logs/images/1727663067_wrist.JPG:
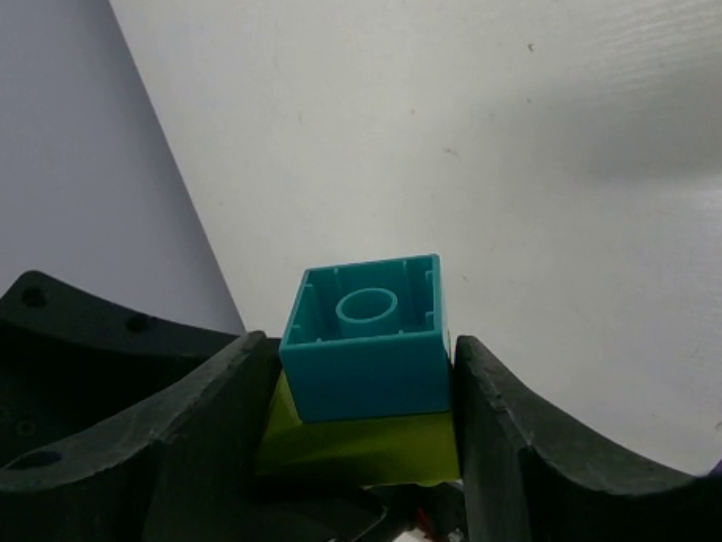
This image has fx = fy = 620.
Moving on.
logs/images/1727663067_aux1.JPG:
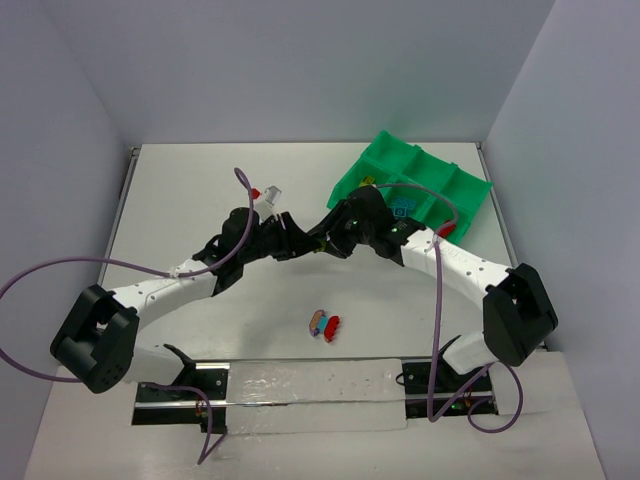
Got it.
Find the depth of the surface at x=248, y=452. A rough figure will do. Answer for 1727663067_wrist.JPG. Along the camera's viewing axis, the surface at x=248, y=452 is 122 millimetres out.
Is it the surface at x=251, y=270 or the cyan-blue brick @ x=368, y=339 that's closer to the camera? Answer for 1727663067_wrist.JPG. Comparing how far the surface at x=251, y=270 and the cyan-blue brick @ x=368, y=339 are from the camera, the nearer is the cyan-blue brick @ x=368, y=339.
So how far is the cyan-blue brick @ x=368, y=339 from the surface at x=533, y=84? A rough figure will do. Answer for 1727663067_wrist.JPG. The surface at x=533, y=84 lies at a distance from the cyan-blue brick @ x=368, y=339 of about 178 millimetres.
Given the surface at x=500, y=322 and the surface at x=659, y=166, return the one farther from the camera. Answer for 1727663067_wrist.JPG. Comparing the surface at x=659, y=166 and the surface at x=500, y=322, the more distant object is the surface at x=500, y=322.
